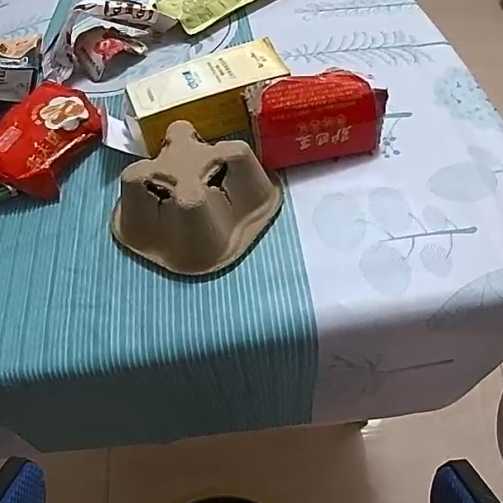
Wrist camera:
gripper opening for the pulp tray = 9.9 cm
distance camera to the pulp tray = 28.8 cm
